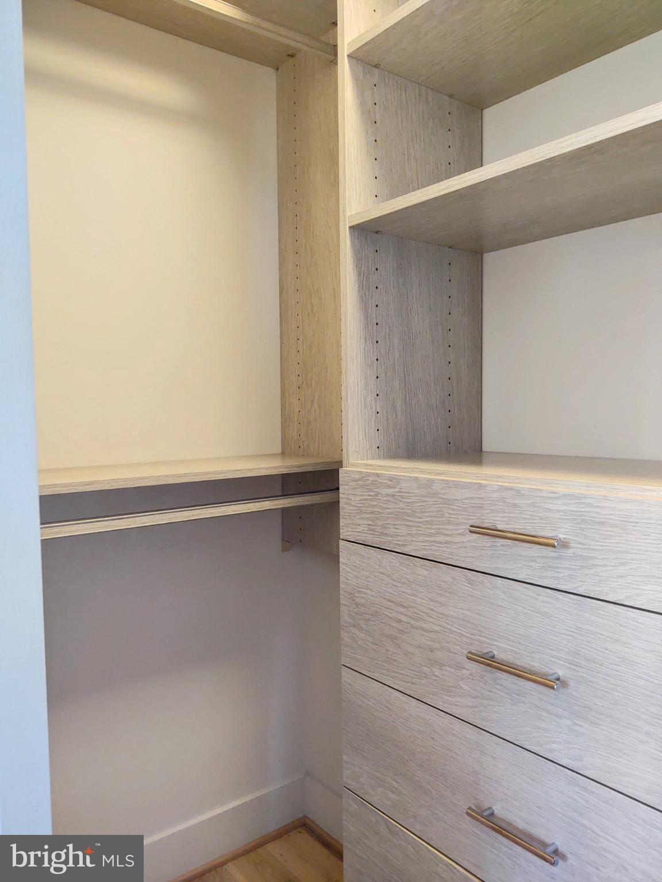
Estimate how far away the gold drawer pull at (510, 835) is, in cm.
91.4
